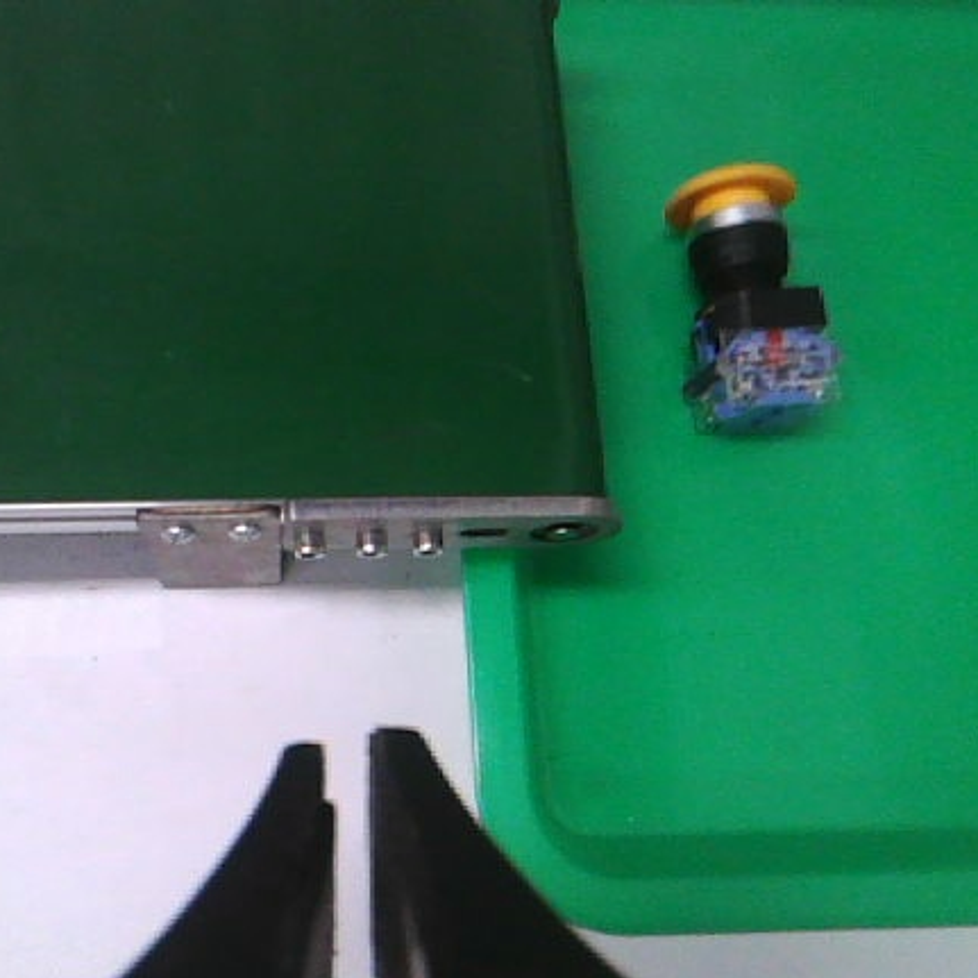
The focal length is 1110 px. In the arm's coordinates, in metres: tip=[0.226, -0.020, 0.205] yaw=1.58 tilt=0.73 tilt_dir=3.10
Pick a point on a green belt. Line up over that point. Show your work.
Green belt: pixel (82, 228)
Going straight down, the gripper lands at: (339, 903)
Error right in the image ≈ -0.062 m
Error up in the image ≈ 0.153 m
Image right, in the arm's axes = (cos(yaw), sin(yaw)) = (cos(1.58), sin(1.58)) = (-0.009, 1.000)
Image up, in the arm's axes = (-sin(yaw), cos(yaw)) = (-1.000, -0.009)
Move = error right × image right + error up × image up = -0.062 × (-0.009, 1.000) + 0.153 × (-1.000, -0.009) = (-0.152, -0.063) m
New position = tip + move = (0.226, -0.020) + (-0.152, -0.063) = (0.074, -0.083) m
Length of the move = √((-0.152)² + (-0.063)²) = 0.165 m
Lined up already (within 0.02 m)? 0.165 ≥ 0.02, so no
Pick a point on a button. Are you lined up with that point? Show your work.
Button: pixel (749, 307)
Going straight down, the gripper lands at: (339, 903)
Error right in the image ≈ 0.119 m
Error up in the image ≈ 0.159 m
Image right, in the arm's axes = (cos(yaw), sin(yaw)) = (cos(1.58), sin(1.58)) = (-0.009, 1.000)
Image up, in the arm's axes = (-sin(yaw), cos(yaw)) = (-1.000, -0.009)
Move = error right × image right + error up × image up = 0.119 × (-0.009, 1.000) + 0.159 × (-1.000, -0.009) = (-0.160, 0.118) m
New position = tip + move = (0.226, -0.020) + (-0.160, 0.118) = (0.066, 0.098) m
Length of the move = √((-0.160)² + 0.118²) = 0.199 m
Lined up (within 0.02 m)? 0.199 ≥ 0.02, so no
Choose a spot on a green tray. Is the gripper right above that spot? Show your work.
Green tray: pixel (806, 752)
Going straight down, the gripper lands at: (339, 903)
Error right in the image ≈ 0.130 m
Error up in the image ≈ 0.039 m
Image right, in the arm's axes = (cos(yaw), sin(yaw)) = (cos(1.58), sin(1.58)) = (-0.009, 1.000)
Image up, in the arm's axes = (-sin(yaw), cos(yaw)) = (-1.000, -0.009)
Move = error right × image right + error up × image up = 0.130 × (-0.009, 1.000) + 0.039 × (-1.000, -0.009) = (-0.040, 0.130) m
New position = tip + move = (0.226, -0.020) + (-0.040, 0.130) = (0.186, 0.110) m
Length of the move = √((-0.040)² + 0.130²) = 0.136 m
Lined up (within 0.02 m)? 0.136 ≥ 0.02, so no
